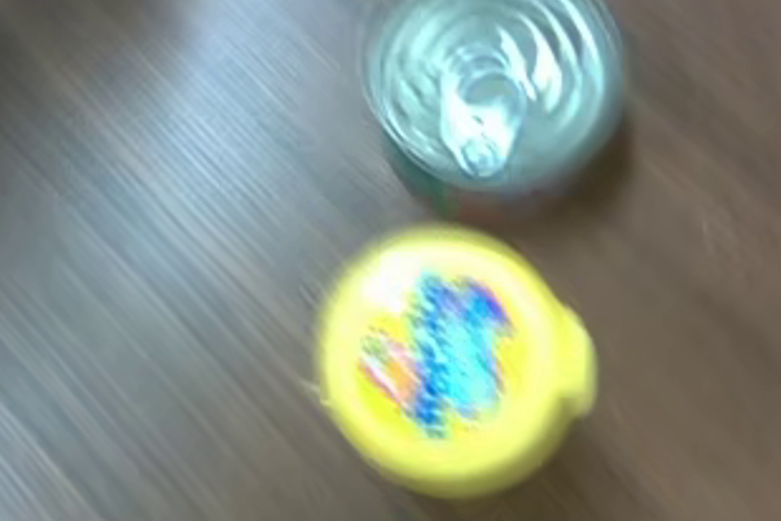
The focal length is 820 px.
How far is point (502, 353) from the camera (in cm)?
17.1
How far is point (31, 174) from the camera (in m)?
0.301
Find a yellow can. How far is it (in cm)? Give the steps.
Position in the image: (454, 348)
Endpoints: (350, 266), (544, 460)
Size in the image = √((544 - 350)² + (460 - 266)²) = 274 px
Actual size ≈ 6.0 cm
Depth = focal length × actual size / size in the image = 820 × 6.0 / 274 = 18.0 cm
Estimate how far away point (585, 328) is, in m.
0.262
